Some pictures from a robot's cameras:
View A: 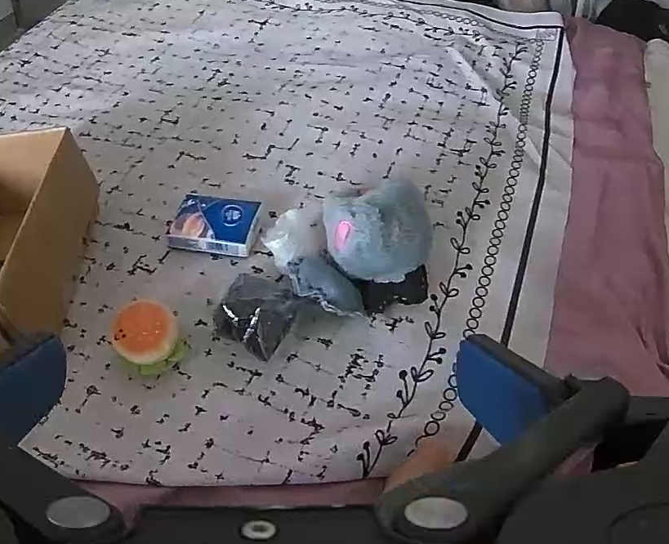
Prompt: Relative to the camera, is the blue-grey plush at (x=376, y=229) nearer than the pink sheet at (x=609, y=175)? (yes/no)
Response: Yes.

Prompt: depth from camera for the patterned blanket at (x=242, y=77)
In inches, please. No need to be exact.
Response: 26 inches.

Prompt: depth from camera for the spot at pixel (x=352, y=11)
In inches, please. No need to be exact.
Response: 30 inches.

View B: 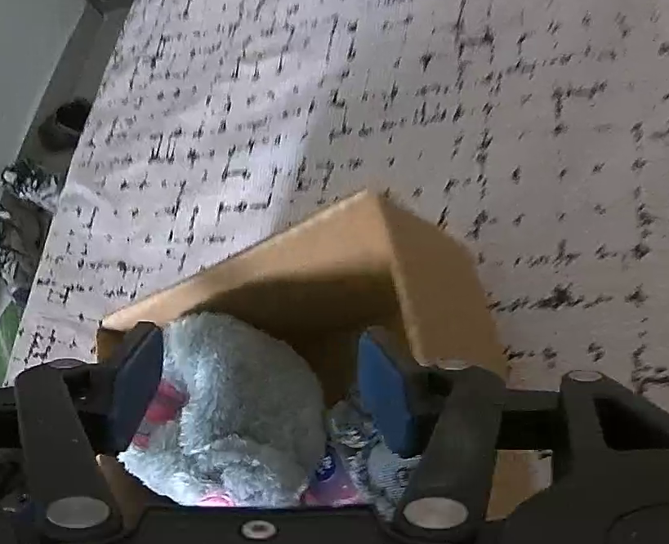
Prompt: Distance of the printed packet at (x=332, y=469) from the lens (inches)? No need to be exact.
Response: 10 inches.

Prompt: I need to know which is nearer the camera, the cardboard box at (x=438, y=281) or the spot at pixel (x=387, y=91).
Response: The cardboard box at (x=438, y=281).

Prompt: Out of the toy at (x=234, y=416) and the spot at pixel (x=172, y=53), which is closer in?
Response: The toy at (x=234, y=416).

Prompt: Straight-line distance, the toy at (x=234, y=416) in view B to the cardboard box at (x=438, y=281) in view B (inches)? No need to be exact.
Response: 3 inches.

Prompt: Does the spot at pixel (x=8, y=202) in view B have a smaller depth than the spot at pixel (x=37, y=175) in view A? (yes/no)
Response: No.

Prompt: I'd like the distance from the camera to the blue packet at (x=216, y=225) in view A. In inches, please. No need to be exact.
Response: 19 inches.

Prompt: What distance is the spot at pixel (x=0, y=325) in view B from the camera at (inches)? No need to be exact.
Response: 47 inches.

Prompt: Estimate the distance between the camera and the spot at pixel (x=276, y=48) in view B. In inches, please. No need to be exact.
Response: 16 inches.

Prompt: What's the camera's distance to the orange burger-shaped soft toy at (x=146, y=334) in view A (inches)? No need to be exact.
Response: 16 inches.

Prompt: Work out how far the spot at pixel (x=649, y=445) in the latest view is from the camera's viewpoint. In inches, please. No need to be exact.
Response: 3 inches.

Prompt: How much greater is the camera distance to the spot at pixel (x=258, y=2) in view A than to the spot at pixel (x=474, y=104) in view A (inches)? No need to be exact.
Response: 6 inches.

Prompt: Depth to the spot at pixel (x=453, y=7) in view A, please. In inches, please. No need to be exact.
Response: 31 inches.

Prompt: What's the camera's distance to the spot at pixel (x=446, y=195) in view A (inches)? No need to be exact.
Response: 21 inches.

